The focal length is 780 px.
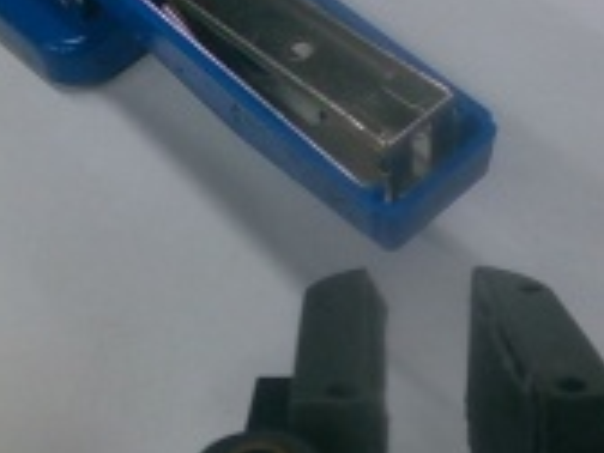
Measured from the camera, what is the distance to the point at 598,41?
16.1 cm

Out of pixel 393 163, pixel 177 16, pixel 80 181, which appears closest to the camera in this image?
pixel 393 163

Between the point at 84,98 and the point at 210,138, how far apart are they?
3.0 cm

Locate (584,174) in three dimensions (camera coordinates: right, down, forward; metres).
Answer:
(0.054, -0.010, 0.146)

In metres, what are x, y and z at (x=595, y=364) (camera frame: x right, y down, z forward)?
(0.029, 0.014, 0.075)

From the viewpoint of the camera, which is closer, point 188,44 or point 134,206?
point 188,44

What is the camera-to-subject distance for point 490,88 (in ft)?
0.519

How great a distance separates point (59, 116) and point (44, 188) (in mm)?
18

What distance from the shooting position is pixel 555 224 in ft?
0.464

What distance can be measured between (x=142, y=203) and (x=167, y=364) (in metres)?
0.034

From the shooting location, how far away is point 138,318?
0.466 feet

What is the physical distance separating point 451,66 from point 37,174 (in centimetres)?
8.6

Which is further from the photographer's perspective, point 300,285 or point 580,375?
point 300,285

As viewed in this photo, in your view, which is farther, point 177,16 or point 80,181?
point 80,181

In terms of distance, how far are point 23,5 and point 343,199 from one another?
3.68 inches

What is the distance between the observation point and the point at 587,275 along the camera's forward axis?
0.445ft

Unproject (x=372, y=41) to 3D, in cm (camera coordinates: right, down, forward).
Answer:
(1.1, -2.8, 12.3)

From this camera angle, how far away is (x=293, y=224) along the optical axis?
0.485 ft

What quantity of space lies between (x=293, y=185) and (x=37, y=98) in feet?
0.196

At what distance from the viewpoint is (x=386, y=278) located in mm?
140

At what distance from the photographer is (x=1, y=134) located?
0.547 ft

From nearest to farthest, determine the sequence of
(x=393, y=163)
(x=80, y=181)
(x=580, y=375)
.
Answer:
(x=580, y=375), (x=393, y=163), (x=80, y=181)

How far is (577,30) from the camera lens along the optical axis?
0.163 meters
